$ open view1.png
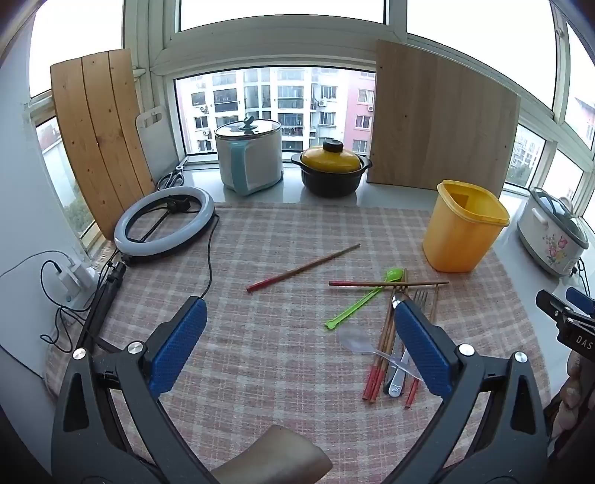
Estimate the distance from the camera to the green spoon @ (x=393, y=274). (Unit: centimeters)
Approx. 36.3 cm
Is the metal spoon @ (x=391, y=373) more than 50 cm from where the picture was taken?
No
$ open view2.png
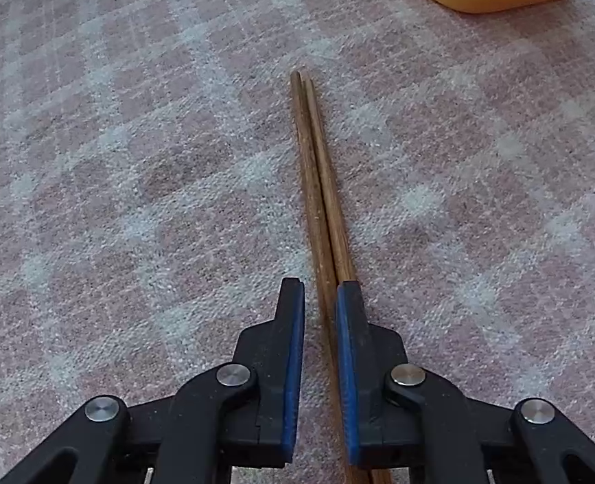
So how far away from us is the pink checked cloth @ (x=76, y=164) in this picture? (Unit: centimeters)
Approx. 15.4 cm
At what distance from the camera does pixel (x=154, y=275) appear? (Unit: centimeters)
Approx. 14.2 cm
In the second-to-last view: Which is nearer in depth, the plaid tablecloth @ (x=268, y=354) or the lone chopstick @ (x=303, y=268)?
The plaid tablecloth
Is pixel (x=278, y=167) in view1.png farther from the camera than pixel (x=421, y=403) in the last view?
Yes
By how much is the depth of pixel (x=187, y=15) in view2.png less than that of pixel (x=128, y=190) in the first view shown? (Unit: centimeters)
28.9 cm
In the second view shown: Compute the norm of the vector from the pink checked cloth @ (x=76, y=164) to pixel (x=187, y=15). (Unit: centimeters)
Approx. 9.0 cm
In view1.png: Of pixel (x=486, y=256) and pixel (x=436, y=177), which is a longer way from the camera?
Pixel (x=436, y=177)
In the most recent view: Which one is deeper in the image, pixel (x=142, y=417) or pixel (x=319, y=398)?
Pixel (x=319, y=398)
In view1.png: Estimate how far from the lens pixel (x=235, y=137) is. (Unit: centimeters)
Approx. 46.3 cm
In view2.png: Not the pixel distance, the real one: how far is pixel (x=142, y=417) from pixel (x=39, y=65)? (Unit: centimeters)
Approx. 18.7 cm
